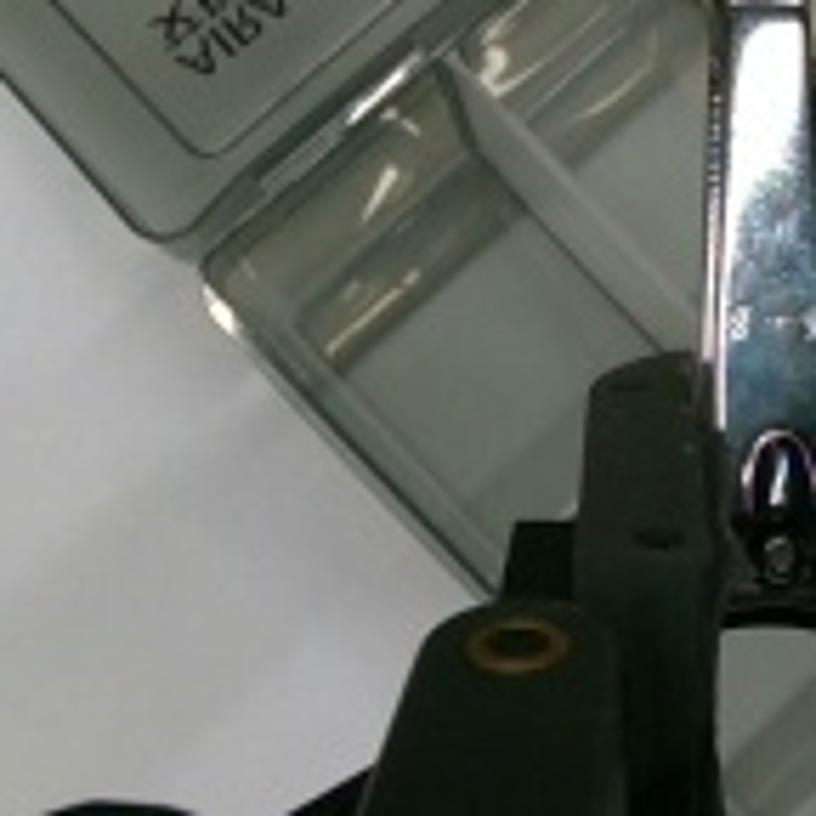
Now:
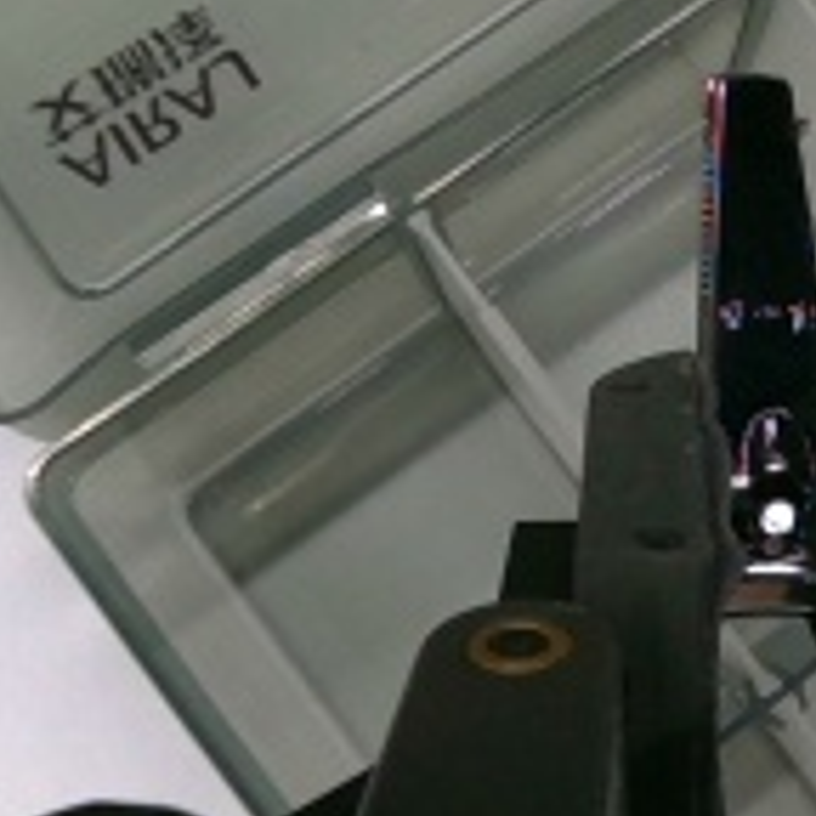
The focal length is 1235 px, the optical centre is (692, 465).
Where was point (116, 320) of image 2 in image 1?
[234, 165]
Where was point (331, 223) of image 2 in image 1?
[383, 75]
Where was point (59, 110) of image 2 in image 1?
[171, 23]
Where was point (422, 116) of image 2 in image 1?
out of view
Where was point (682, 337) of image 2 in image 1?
[657, 155]
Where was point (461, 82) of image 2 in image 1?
out of view
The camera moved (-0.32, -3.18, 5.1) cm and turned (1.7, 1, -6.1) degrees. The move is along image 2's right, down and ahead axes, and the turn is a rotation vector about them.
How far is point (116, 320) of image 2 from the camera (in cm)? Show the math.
Match in image 1: (234, 165)
Lens distortion: small
With the camera's turn undone = (234, 165) rotated by (-1.7, -1, 6.1) degrees = (245, 154)
Shift in y = 154 - 320 = -166 px
Pixels from centre = 154 - 465 = -311 px
Depth = (focal length * move down - pixels from centre * move ahead) / shift = (1235 * (-3.18) - (-311) * 5.1) / (-166) = (-3927.3 - (-1586.1)) / (-166) = -2341.2 / (-166) = 14.1 cm
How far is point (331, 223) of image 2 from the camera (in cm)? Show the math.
Match in image 1: (383, 75)
Lens distortion: small
With the camera's turn undone = (383, 75) rotated by (-1.7, -1, 6.1) degrees = (404, 82)
Shift in y = 82 - 223 = -141 px
Pixels from centre = 82 - 465 = -383 px
Depth = (focal length * move down - pixels from centre * move ahead) / shift = (1235 * (-3.18) - (-383) * 5.1) / (-141) = (-3927.3 - (-1953.3)) / (-141) = -1974 / (-141) = 14.0 cm
